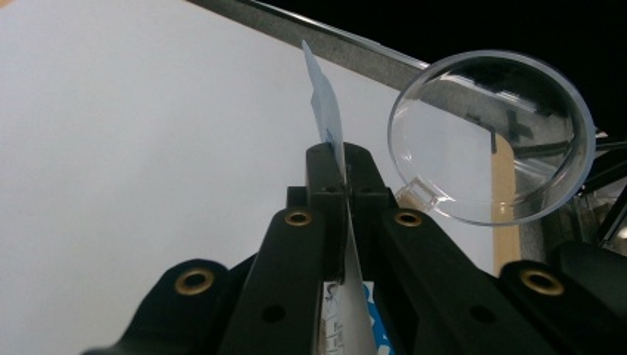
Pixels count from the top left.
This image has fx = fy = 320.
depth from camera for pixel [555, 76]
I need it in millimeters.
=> 111 millimeters, roughly.
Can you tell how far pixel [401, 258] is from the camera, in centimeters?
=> That's 6.6 centimeters.
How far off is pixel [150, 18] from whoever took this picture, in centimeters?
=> It's 33.3 centimeters away.
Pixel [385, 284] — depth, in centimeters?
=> Around 7.6 centimeters.
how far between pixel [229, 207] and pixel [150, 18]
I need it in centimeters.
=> Estimated: 23.3 centimeters.
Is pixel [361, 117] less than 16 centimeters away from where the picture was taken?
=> No.
